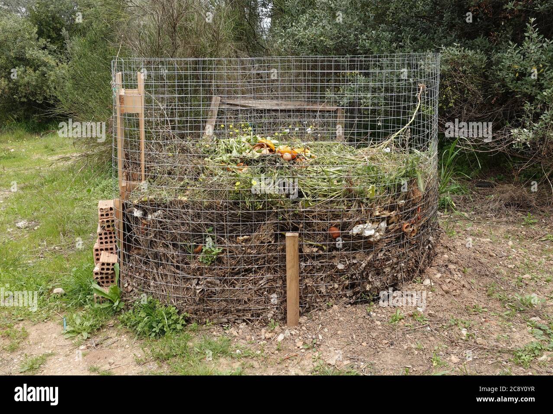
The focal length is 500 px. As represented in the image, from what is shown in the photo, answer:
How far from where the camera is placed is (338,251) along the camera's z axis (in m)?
3.94

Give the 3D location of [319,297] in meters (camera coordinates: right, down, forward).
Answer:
(0.34, 0.72, 3.97)

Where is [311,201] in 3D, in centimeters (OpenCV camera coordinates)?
(27, -4, 387)

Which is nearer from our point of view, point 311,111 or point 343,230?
point 343,230

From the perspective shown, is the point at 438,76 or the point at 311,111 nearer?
the point at 438,76

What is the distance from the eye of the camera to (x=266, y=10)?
9570mm

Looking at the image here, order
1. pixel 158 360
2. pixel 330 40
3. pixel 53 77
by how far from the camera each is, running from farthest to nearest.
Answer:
pixel 53 77 > pixel 330 40 > pixel 158 360

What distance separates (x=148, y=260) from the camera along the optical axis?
13.4 feet

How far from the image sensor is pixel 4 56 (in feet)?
45.0

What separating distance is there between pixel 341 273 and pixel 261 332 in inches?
30.6

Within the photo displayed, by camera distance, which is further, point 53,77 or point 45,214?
point 53,77

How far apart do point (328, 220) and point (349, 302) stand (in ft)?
2.30

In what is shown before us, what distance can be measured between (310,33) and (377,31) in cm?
97

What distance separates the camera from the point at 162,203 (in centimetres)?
397

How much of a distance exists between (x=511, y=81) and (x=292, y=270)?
13.8 ft

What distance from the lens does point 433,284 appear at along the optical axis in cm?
436

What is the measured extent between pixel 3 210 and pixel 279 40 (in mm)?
4835

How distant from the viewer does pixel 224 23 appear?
26.2 feet

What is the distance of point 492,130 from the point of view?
7031mm

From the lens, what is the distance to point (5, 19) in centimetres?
1418

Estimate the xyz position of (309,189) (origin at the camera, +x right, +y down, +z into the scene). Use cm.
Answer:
(25, -14, 391)

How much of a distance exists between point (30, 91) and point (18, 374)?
12.1 m

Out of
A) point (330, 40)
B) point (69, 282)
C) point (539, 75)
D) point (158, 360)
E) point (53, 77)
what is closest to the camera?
point (158, 360)
